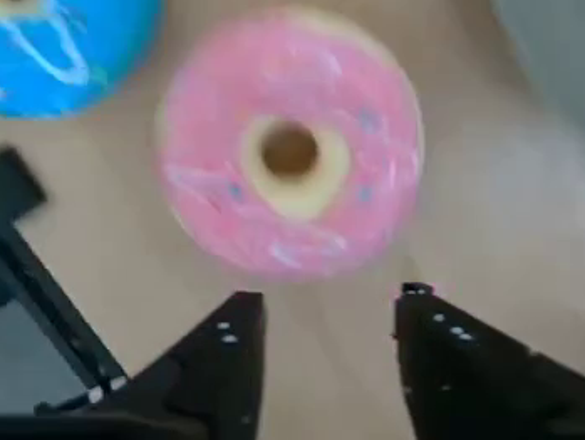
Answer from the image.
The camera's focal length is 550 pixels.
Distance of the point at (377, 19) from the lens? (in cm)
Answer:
~16.8 centimeters.
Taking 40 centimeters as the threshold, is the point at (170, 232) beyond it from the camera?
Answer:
No.
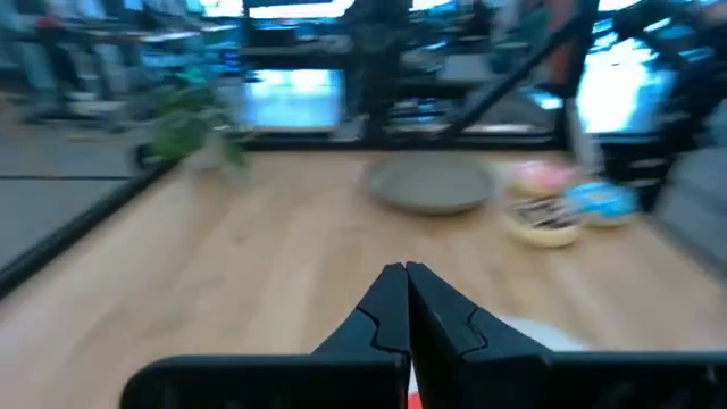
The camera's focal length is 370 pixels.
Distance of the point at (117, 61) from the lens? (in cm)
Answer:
~327.5 centimeters.
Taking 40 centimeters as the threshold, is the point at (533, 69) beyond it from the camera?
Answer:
Yes.
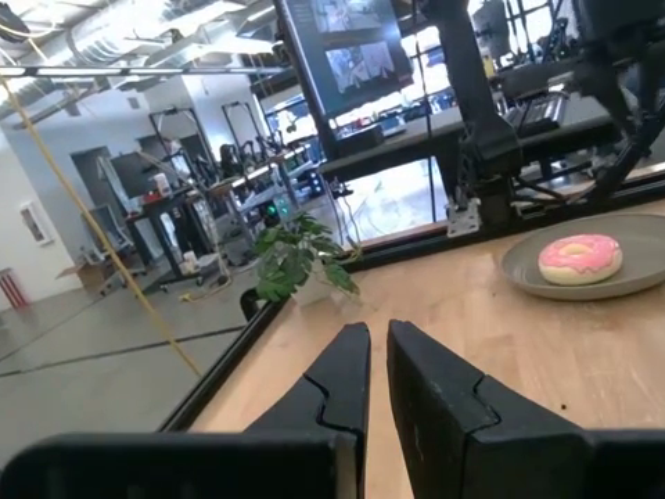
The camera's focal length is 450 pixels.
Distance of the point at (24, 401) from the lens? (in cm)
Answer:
~301.5 centimeters.
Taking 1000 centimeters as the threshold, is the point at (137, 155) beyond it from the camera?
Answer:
No.
